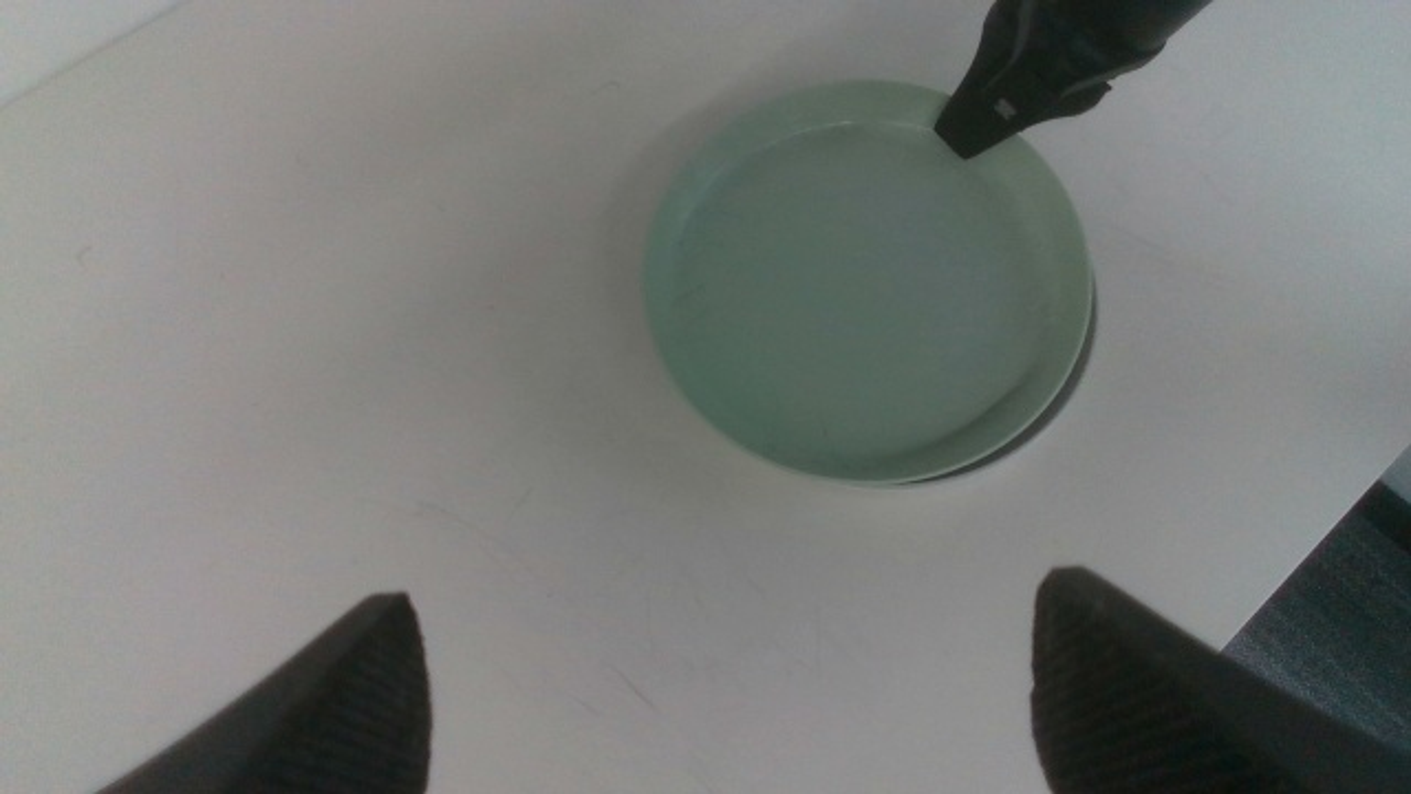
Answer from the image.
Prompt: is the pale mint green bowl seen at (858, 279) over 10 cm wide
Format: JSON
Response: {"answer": true}

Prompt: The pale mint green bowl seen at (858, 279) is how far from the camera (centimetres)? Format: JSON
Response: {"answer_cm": 46}

